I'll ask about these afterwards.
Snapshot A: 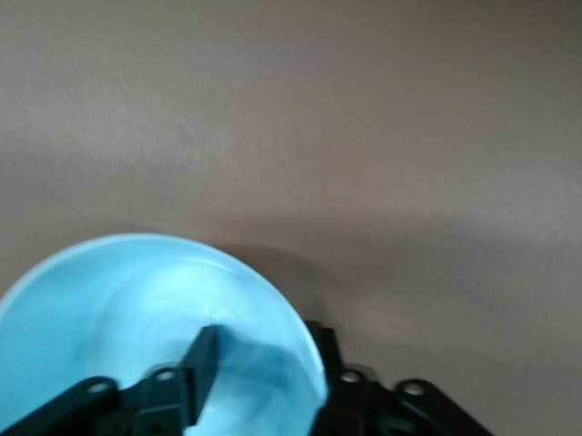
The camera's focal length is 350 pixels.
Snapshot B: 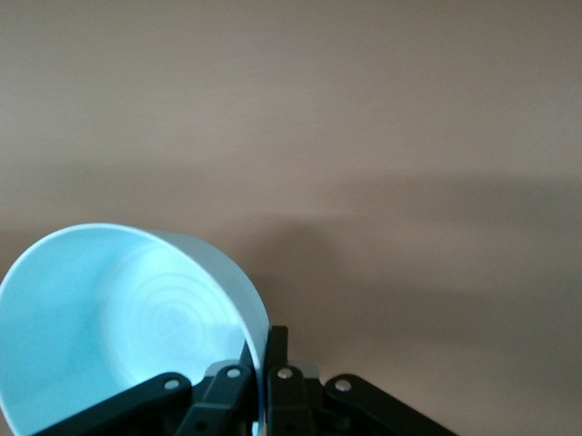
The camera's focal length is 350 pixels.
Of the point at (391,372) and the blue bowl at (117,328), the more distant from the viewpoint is the point at (391,372).
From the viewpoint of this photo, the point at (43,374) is 156 millimetres away.
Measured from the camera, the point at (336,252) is 241 millimetres away.
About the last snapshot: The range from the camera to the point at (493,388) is 239 millimetres.
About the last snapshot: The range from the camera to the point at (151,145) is 255 millimetres.
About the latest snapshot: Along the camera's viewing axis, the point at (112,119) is 257 millimetres out.
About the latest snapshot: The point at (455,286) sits 230 millimetres from the camera.
